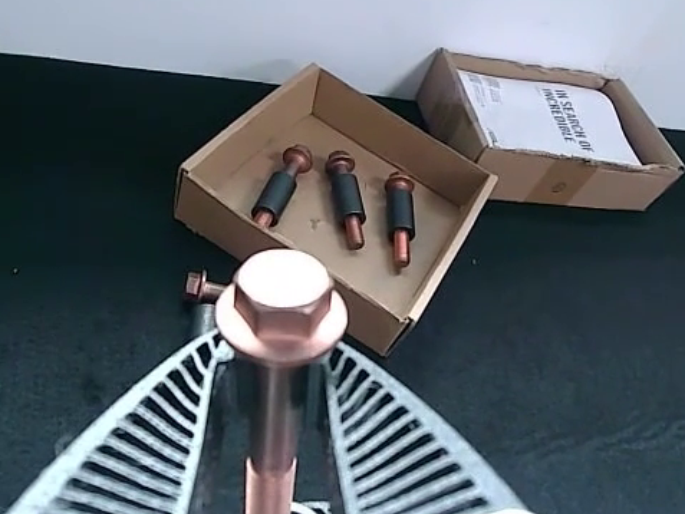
the point at (155, 12) z-depth - 50.6 cm
depth reading for the copper bolt @ (273, 300) - 11.1 cm
line length the point at (510, 48) to the copper bolt @ (273, 300) - 57.7 cm
closer to viewer the point at (621, 15) vs the point at (333, 384) - the point at (333, 384)
the point at (333, 384) ↔ the point at (358, 391) distance - 0.5 cm
camera-to-point at (510, 48) distance - 62.2 cm
